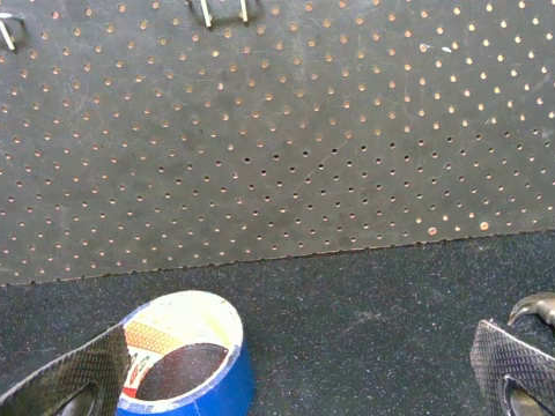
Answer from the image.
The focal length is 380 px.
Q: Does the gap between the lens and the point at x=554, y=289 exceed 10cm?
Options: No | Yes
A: Yes
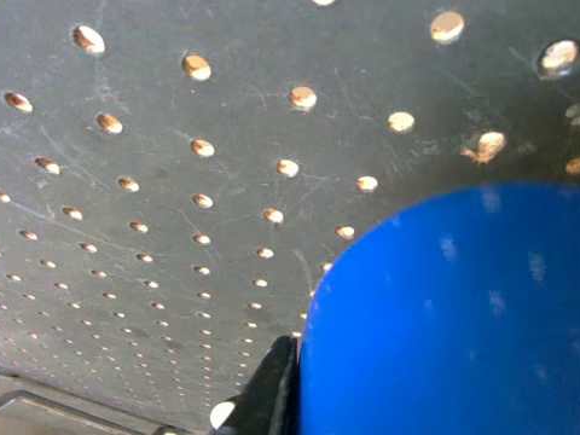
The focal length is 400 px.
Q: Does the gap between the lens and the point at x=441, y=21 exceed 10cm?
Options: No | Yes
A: No
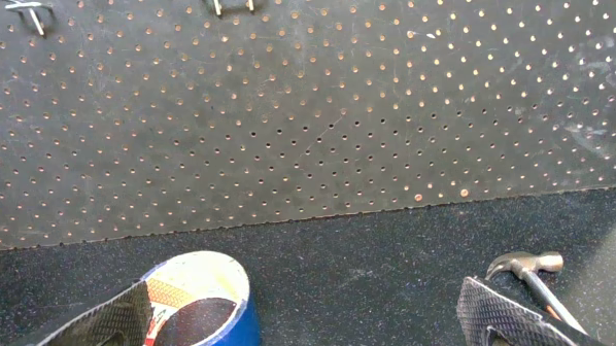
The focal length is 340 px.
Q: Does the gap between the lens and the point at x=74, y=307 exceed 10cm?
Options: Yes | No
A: Yes
